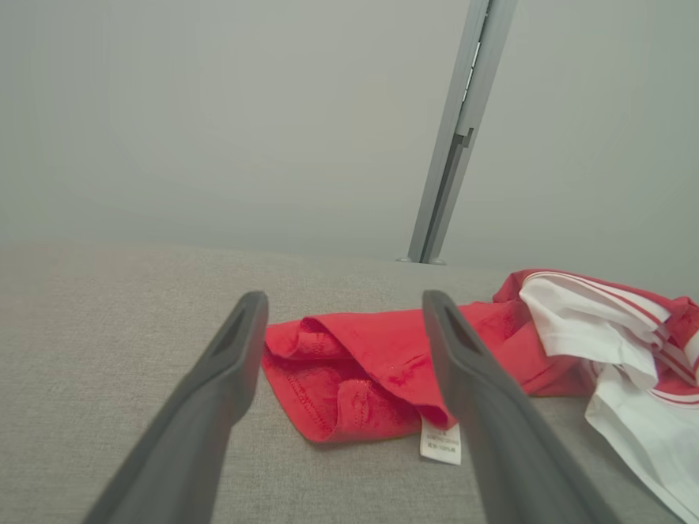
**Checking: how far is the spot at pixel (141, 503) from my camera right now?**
The depth at the spot at pixel (141, 503) is 5.4 cm.

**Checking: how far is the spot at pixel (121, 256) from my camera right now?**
The depth at the spot at pixel (121, 256) is 38.8 cm.

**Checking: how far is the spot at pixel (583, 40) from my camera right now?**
The depth at the spot at pixel (583, 40) is 62.9 cm.

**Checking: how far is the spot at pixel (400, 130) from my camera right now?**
The depth at the spot at pixel (400, 130) is 66.6 cm.

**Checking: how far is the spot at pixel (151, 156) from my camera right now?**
The depth at the spot at pixel (151, 156) is 63.5 cm.

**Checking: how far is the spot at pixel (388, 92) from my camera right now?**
The depth at the spot at pixel (388, 92) is 63.6 cm.

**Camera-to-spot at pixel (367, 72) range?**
The spot at pixel (367, 72) is at a depth of 61.8 cm.

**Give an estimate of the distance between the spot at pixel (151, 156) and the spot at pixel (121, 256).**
Measured point to point, the spot at pixel (151, 156) and the spot at pixel (121, 256) are 31.1 cm apart.

